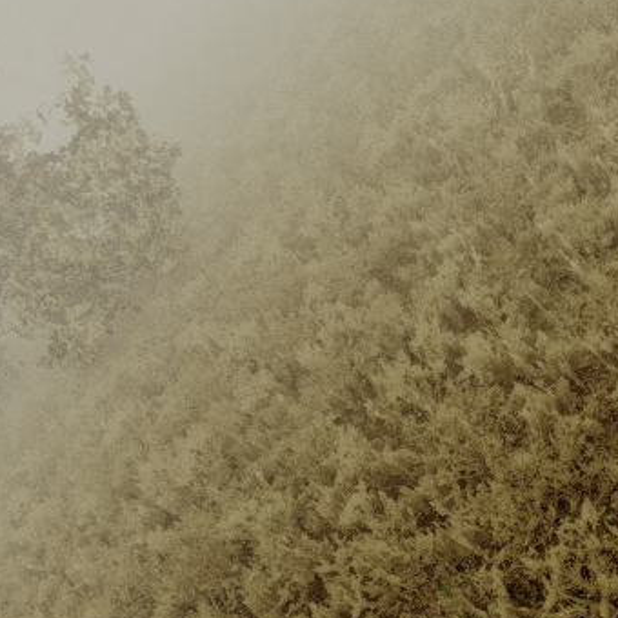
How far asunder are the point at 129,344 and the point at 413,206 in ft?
15.9

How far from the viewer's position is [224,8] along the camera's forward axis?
1187 inches

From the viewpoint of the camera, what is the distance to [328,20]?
14519 millimetres

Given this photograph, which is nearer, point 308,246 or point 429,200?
point 429,200

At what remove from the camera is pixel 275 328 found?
20.8ft

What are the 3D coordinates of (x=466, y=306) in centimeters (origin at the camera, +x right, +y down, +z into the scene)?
(134, 2, 513)

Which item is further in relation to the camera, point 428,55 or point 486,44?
point 428,55

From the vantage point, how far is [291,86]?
13.2 meters

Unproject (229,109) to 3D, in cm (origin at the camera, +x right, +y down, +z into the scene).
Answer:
(-197, -469, 1522)

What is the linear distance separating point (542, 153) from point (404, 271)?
5.71ft

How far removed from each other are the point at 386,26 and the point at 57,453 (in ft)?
29.4

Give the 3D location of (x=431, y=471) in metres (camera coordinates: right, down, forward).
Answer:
(0.93, 1.26, 4.33)

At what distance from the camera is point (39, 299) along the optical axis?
9330 millimetres

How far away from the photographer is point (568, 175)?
5.95 meters

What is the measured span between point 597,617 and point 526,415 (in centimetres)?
136

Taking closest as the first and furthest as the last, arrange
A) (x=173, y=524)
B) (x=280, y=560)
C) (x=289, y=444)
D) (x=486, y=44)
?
(x=280, y=560), (x=289, y=444), (x=173, y=524), (x=486, y=44)

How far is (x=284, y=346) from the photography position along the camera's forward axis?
6.43m

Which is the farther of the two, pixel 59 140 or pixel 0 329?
pixel 59 140

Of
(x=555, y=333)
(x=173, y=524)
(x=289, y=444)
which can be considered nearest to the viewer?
(x=555, y=333)

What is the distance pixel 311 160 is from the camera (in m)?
10.1

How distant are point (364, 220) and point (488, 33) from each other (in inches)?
135

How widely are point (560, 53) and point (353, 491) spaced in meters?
5.53

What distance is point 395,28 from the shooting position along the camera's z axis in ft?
34.4
